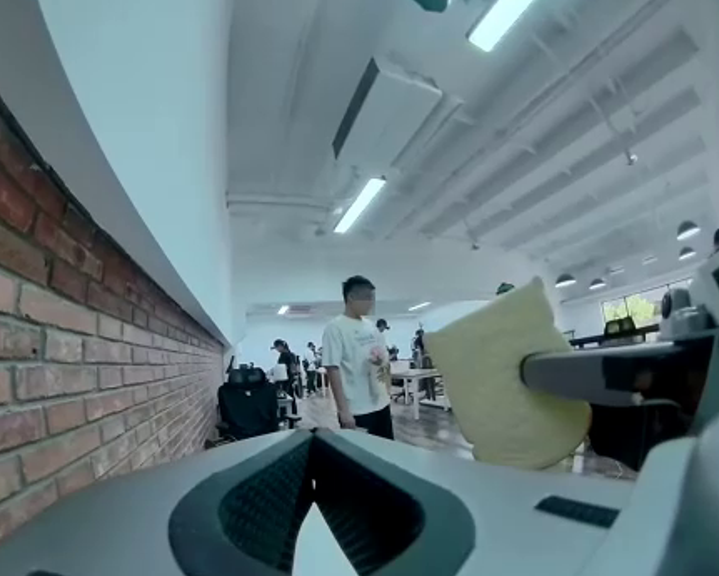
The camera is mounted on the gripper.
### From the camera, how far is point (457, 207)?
It's about 13.6 feet away.

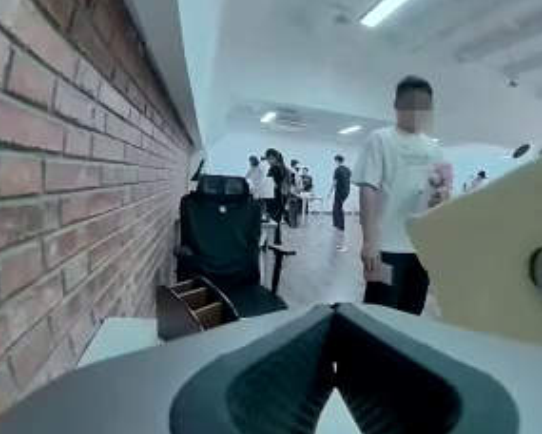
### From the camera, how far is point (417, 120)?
It's about 4.0 feet away.

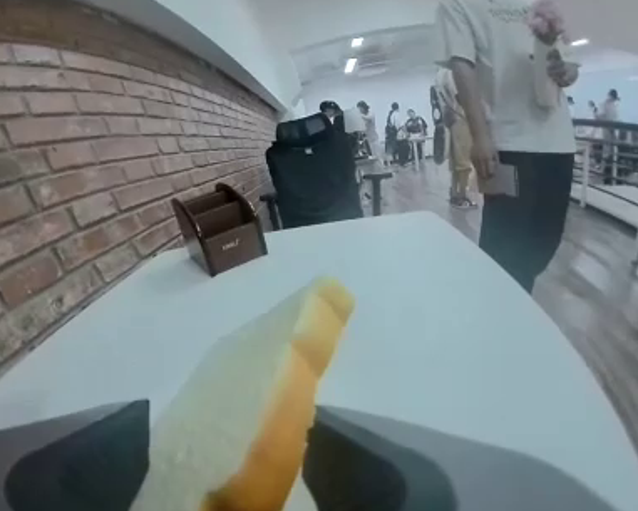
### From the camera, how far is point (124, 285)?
It's about 1.2 feet away.

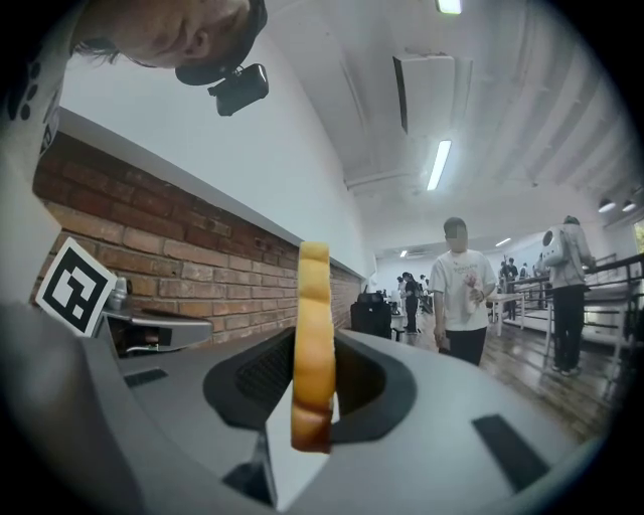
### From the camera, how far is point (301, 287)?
It's about 0.3 feet away.

